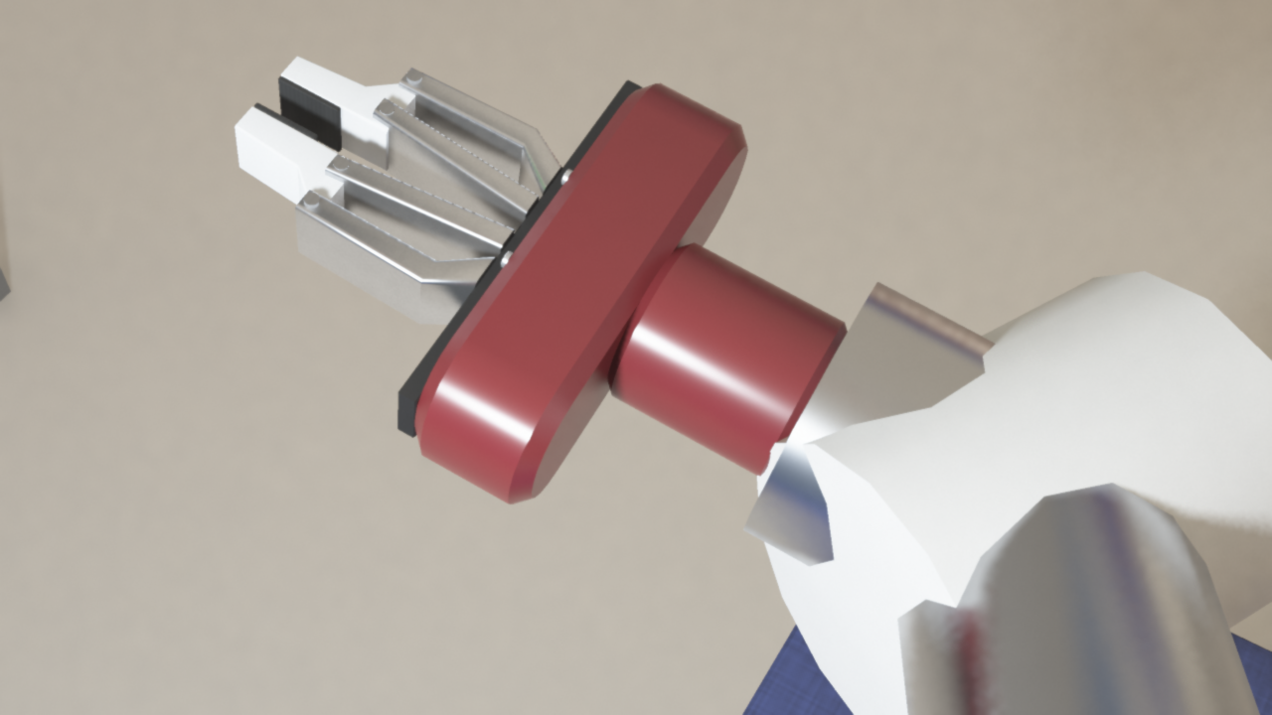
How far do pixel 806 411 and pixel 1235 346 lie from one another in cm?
11.6

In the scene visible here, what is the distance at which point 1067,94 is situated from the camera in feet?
6.23

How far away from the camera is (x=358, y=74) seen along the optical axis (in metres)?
1.89

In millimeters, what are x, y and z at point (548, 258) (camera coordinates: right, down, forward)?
(-24, -27, 459)

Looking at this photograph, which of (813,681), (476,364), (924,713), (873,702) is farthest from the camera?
(813,681)

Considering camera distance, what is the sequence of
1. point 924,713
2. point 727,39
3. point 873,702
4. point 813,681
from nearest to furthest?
point 924,713, point 873,702, point 813,681, point 727,39

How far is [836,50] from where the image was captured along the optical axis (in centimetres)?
193.6

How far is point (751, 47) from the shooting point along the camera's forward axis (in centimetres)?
193.5

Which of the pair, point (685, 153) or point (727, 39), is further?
point (727, 39)

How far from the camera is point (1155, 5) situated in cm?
199.6

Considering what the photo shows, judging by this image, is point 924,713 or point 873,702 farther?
point 873,702

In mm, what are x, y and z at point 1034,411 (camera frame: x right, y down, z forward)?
(103, 14, 427)

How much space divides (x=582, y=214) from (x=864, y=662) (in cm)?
14.9

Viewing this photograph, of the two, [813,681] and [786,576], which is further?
[813,681]

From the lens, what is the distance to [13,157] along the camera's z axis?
1802mm

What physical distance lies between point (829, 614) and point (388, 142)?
190 mm

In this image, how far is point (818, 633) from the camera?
19.09 inches

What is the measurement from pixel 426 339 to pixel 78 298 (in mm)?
360

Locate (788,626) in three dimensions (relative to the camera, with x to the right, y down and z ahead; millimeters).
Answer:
(136, 240, 1483)

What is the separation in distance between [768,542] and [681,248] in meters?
0.09

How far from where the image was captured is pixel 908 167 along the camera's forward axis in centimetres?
182.6

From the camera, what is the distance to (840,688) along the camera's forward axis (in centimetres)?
48.8

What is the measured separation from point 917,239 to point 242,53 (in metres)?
0.80
